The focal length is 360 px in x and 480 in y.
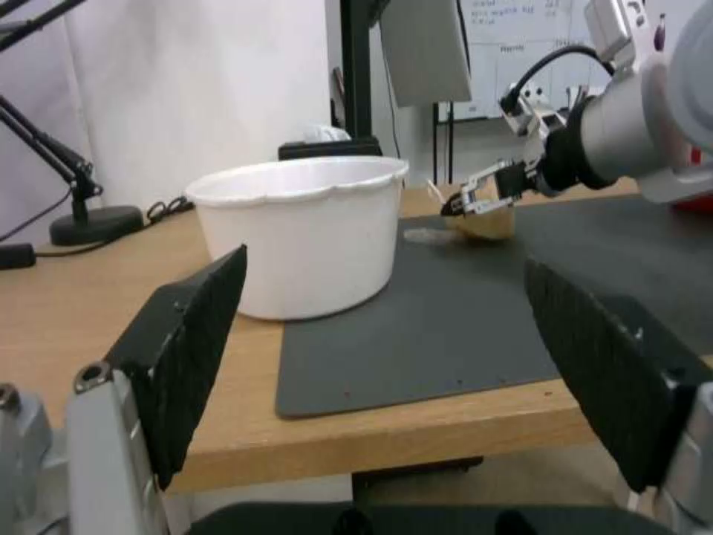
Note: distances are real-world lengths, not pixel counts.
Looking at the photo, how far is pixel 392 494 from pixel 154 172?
3.252 ft

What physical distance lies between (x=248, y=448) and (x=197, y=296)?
0.153m

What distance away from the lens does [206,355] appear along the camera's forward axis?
0.330ft

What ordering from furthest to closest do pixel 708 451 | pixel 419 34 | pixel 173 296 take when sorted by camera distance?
1. pixel 419 34
2. pixel 173 296
3. pixel 708 451

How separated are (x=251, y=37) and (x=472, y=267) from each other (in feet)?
2.039

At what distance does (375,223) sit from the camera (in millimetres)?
328

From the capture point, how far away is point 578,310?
0.097 meters

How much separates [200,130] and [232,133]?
7.0cm

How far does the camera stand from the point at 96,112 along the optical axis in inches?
30.53

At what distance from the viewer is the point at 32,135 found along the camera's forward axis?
0.609 metres

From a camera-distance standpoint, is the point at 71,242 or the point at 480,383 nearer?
the point at 480,383

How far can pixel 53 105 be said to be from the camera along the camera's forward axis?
72.8 centimetres

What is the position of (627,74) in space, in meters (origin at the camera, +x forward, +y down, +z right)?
(0.294, -0.120, 0.225)

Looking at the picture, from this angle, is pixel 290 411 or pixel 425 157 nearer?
pixel 290 411

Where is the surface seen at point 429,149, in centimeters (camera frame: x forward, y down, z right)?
(298.5, -73.7, 61.8)

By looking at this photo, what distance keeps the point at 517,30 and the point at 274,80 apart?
2535mm

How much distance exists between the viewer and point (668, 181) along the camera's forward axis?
0.294 m

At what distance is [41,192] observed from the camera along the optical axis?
30.60 inches

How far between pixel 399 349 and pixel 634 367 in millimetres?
214

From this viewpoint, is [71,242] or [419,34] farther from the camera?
[419,34]

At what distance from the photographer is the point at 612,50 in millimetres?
305

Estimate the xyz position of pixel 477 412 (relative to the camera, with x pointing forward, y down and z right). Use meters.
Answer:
(0.231, 0.070, 0.079)

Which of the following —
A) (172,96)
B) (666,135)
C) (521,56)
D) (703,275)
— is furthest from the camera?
(521,56)
